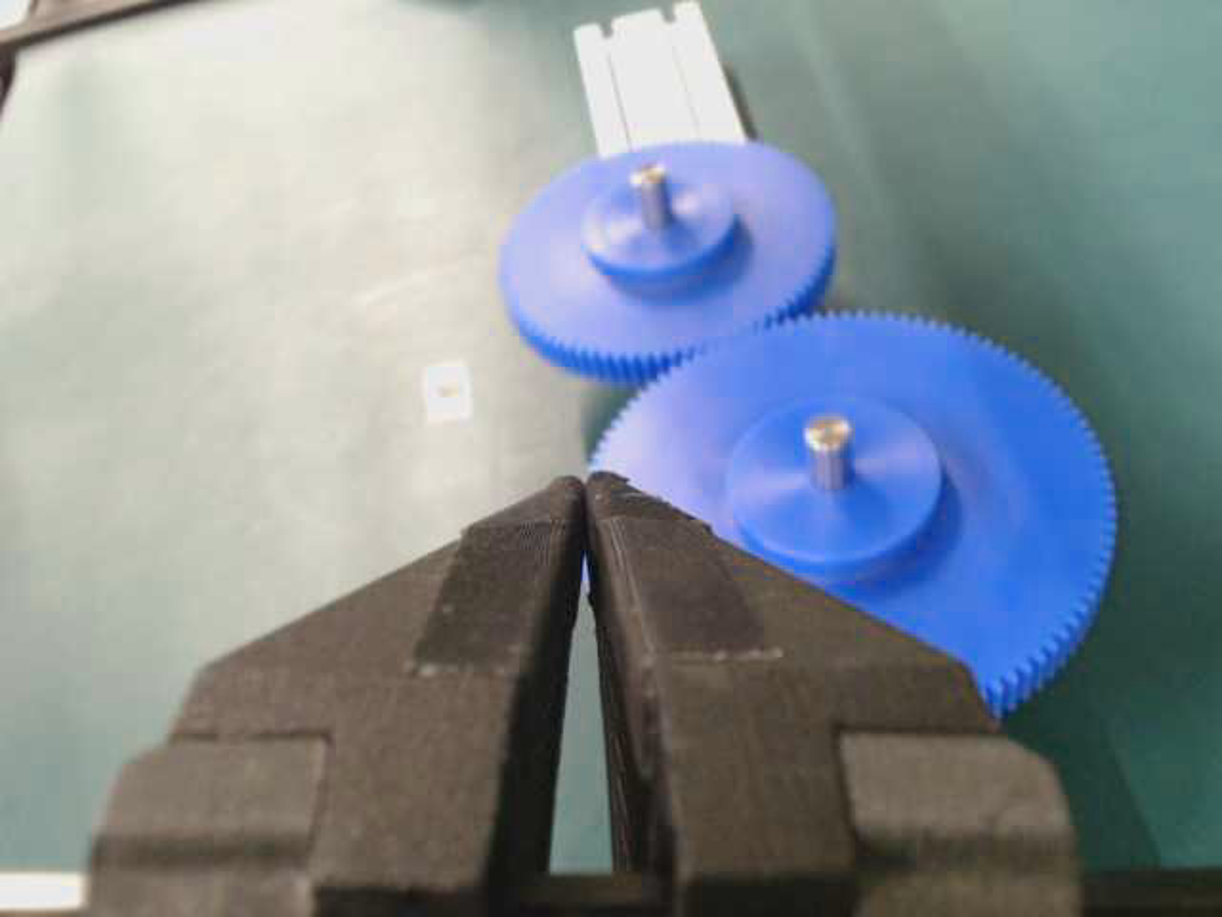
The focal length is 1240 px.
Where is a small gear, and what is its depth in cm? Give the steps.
Position in the image: (655, 253)
Endpoints: (512, 317), (819, 182)
Size in pixels = sqrt((819 - 512)**2 + (317 - 182)**2) = 335 px
Real size ~ 12.2 cm
Distance = focal length * real size / size in pixels = 1240 * 12.2 / 335 = 45.2 cm
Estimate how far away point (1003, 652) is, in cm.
31.6
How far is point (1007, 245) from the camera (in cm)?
48.4
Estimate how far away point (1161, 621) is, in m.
0.369
